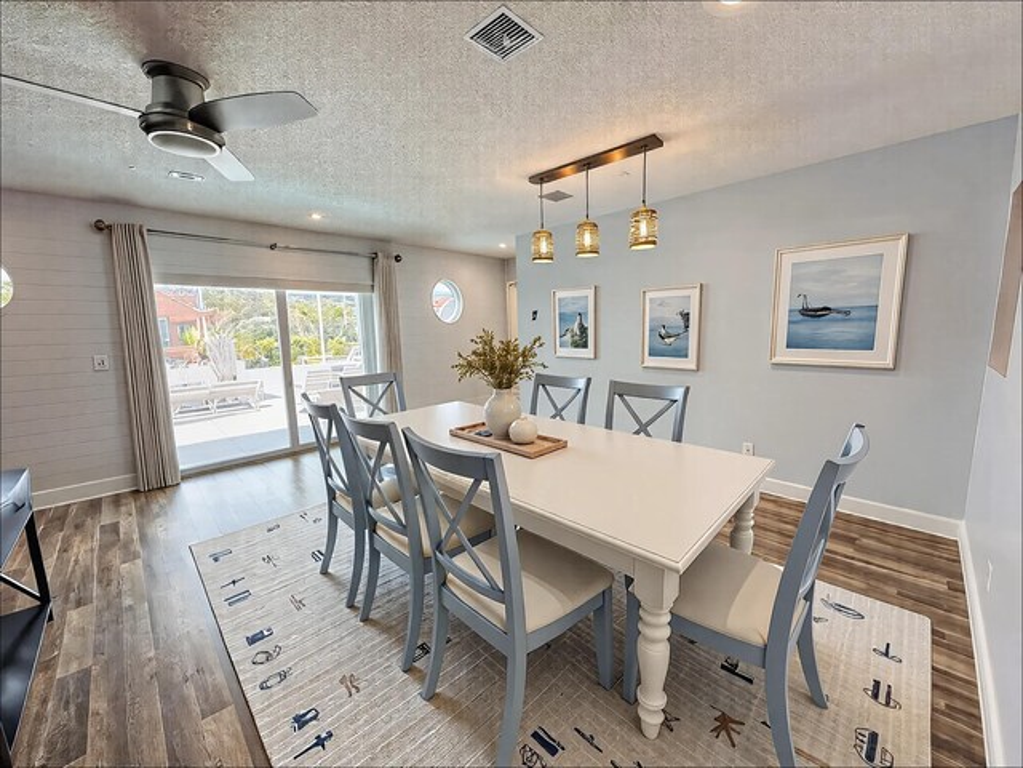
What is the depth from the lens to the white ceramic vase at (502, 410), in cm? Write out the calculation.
Edge pixels: (502, 389), (502, 438)
Actual size across the line of sight ≈ 25.8 cm
Size in the image = 438 − 389 = 49 px
Focal length ≈ 420 px
Depth = focal length × actual size / size in the image = 420 × 25.8 / 49 = 221.1 cm
